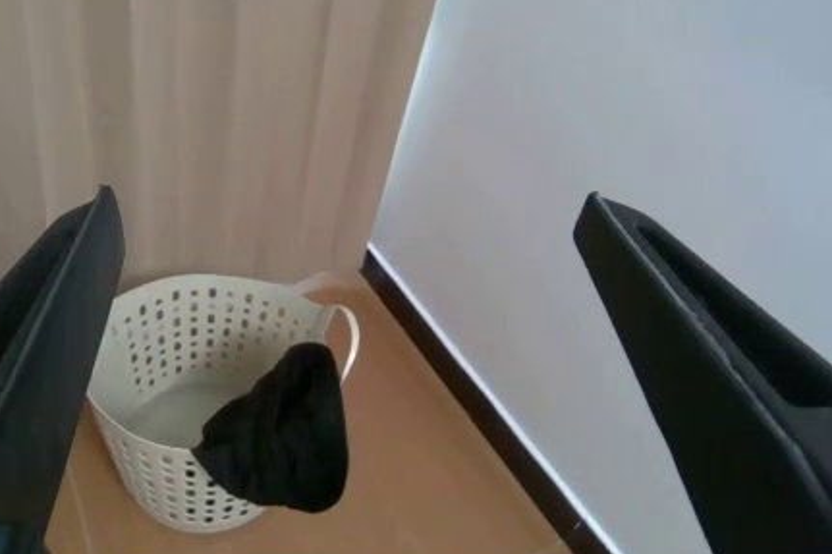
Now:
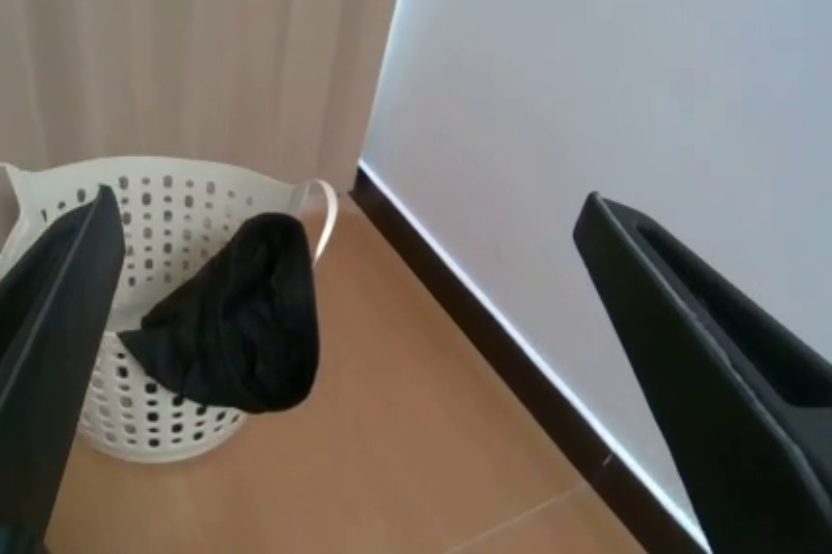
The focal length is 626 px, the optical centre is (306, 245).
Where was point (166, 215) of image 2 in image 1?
[210, 318]
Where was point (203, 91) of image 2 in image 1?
[237, 204]
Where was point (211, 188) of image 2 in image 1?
[249, 298]
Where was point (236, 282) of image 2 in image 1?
[276, 406]
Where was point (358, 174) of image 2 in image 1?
[366, 255]
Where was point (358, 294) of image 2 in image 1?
[371, 367]
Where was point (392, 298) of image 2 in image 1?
[401, 370]
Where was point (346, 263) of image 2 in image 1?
[361, 337]
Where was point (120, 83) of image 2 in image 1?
[169, 206]
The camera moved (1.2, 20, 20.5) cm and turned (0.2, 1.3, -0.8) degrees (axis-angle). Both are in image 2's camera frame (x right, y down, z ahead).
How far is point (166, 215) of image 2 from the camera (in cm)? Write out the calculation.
Same point in image 1: (210, 318)
Lens distortion: small
Corrected for the turn = (210, 318) rotated by (-0.2, -1.3, 0.8) degrees = (194, 319)
Disparity in y = 319 - 215 = 104 px
Pixels from centre = 319 - 245 = 74 px
Depth = (focal length × move down - pixels from centre × move ahead) / disparity = (626 × 20 - 74 × 20.5) / 104 = (12520 - 1517) / 104 = 11003 / 104 = 105.8 cm
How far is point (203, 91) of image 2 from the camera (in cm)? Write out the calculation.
Same point in image 1: (237, 204)
Lens distortion: small
Corrected for the turn = (237, 204) rotated by (-0.2, -1.3, 0.8) degrees = (223, 205)
Disparity in y = 205 - 91 = 114 px
Pixels from centre = 205 - 245 = -40 px
Depth = (focal length × move down - pixels from centre × move ahead) / disparity = (626 × 20 - (-40) × 20.5) / 114 = (12520 - (-820)) / 114 = 13340 / 114 = 117.0 cm
